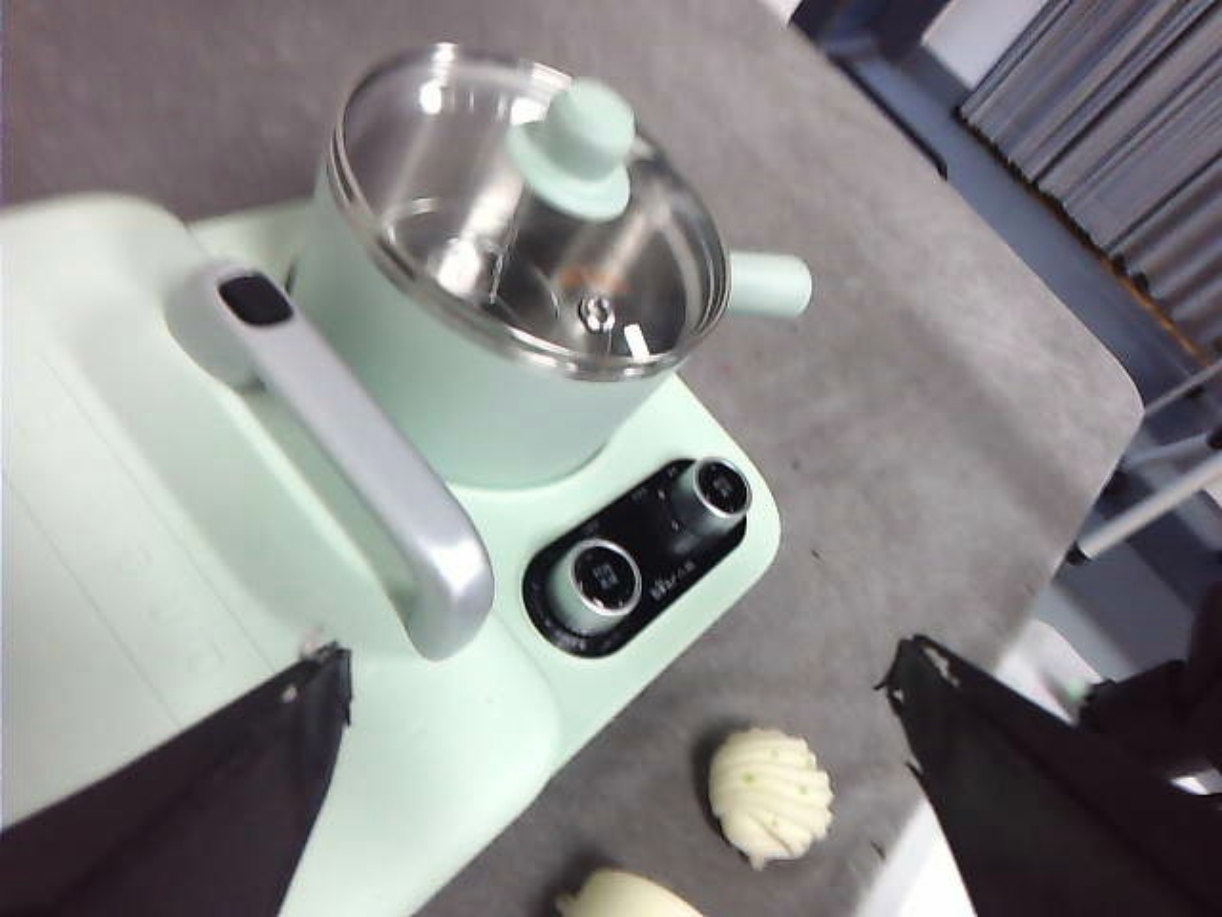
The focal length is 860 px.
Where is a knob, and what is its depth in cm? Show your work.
Position in the image: (596, 577)
Opposite edges: (560, 619), (626, 553)
Span in pixels = sqrt((626 - 560)^2 + (619 - 553)^2) = 93 px
True span: about 3.6 cm
Distance = focal length * true span / span in pixels = 860 * 3.6 / 93 = 33.3 cm
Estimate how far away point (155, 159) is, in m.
0.432
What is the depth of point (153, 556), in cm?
24.6
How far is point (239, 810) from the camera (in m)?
0.094
